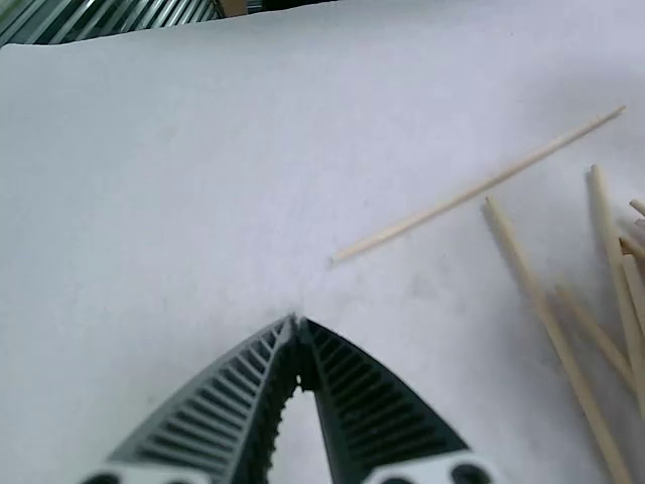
(1) depth from camera for the surface at x=598, y=62
Solution: About 28.1 cm.
(2) Looking at this photo, what's the depth of the surface at x=43, y=84?
Solution: About 41.6 cm.
(3) More than 49 cm between the camera and the surface at x=211, y=284?
Solution: No.
(4) What's the depth to the surface at x=332, y=309?
Solution: About 22.1 cm.
(5) Need the farther of the surface at x=62, y=135 and the surface at x=355, y=286 from the camera.
Solution: The surface at x=62, y=135.
(6) I need to know: is the surface at x=260, y=78 over 50 cm from the camera?
Solution: No.
(7) Calculate the distance from the surface at x=598, y=62 to the surface at x=211, y=284.
Solution: About 26.8 cm.
